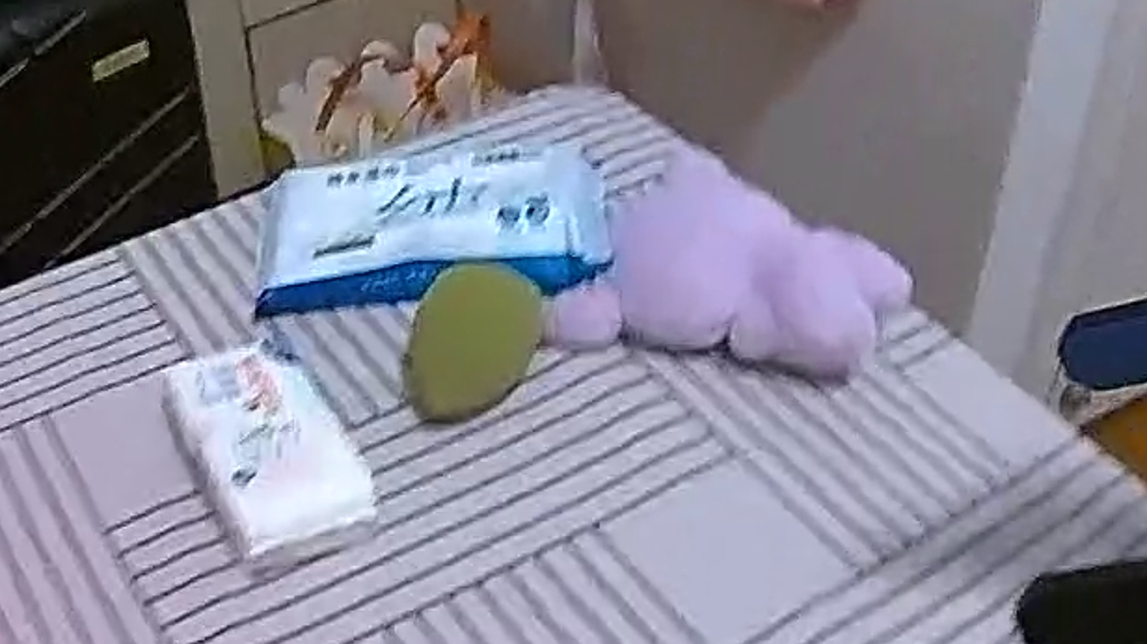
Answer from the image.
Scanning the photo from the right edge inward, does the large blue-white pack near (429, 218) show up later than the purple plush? yes
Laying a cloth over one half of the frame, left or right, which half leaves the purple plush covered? right
